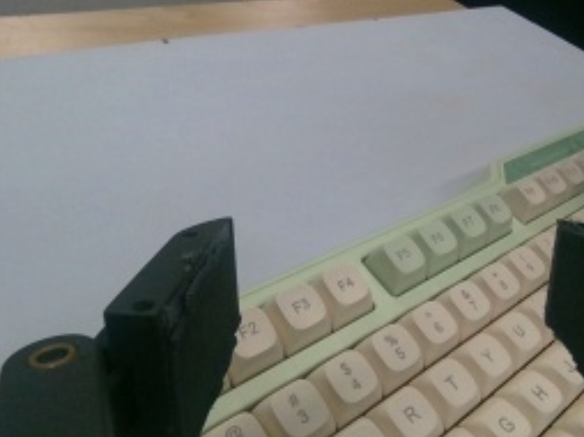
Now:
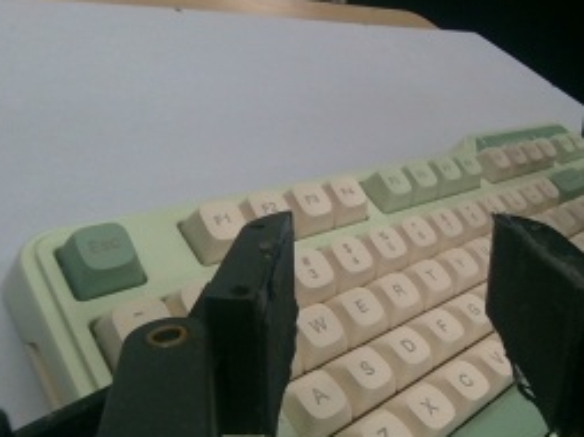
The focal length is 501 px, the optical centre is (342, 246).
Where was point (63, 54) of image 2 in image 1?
[37, 122]
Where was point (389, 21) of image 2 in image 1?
[404, 7]
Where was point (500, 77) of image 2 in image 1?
[532, 58]
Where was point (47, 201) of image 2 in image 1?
[12, 323]
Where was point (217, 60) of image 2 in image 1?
[208, 98]
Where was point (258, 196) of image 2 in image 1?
hidden
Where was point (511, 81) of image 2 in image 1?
[545, 62]
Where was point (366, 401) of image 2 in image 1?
out of view
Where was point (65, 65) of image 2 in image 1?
[39, 137]
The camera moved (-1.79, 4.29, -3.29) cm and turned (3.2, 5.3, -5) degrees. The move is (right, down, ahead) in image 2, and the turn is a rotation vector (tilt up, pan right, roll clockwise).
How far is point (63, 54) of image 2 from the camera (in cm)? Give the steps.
In image 1: (37, 122)
Lens distortion: small
With the camera's turn undone = (37, 122) rotated by (-3.2, -5.3, 5) degrees = (-14, 115)
Parallax in x = -14 - 63 = -77 px
Pixels from centre = -14 - 342 = -356 px
Depth = (focal length * move right - pixels from centre * move ahead) / parallax = (501 * (-1.79) - (-356) * (-3.29)) / (-77) = (-896.79 - 1171.24) / (-77) = -2068.03 / (-77) = 26.9 cm
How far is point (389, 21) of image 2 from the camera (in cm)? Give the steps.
In image 1: (404, 7)
Lens distortion: small
With the camera's turn undone = (404, 7) rotated by (-3.2, -5.3, 5) degrees = (375, 46)
Parallax in y = 46 - 21 = 25 px
Pixels from centre = 46 - 246 = -200 px
Depth = (focal length * move down - pixels from centre * move ahead) / parallax = (501 * 4.29 - (-200) * (-3.29)) / 25 = (2149.29 - 658) / 25 = 1491.29 / 25 = 59.7 cm
